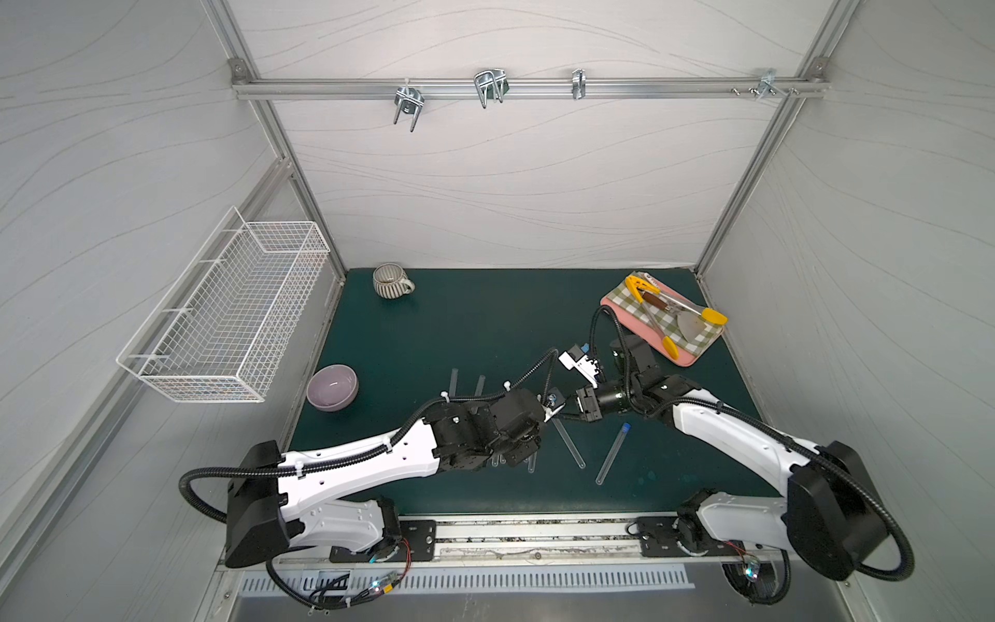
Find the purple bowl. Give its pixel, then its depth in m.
(334, 387), 0.938 m
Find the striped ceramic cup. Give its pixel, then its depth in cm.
(391, 282), 110.6 cm
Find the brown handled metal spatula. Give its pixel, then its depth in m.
(691, 325), 1.089 m
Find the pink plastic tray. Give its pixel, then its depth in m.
(674, 291), 1.172 m
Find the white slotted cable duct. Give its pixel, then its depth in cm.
(671, 576), 71.7 cm
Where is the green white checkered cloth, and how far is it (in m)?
(681, 324), 1.076 m
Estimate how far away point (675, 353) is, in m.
1.00
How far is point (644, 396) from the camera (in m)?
0.64
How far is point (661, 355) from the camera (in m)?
1.03
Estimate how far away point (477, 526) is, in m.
0.77
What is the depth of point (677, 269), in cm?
128.3
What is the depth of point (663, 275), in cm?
125.0
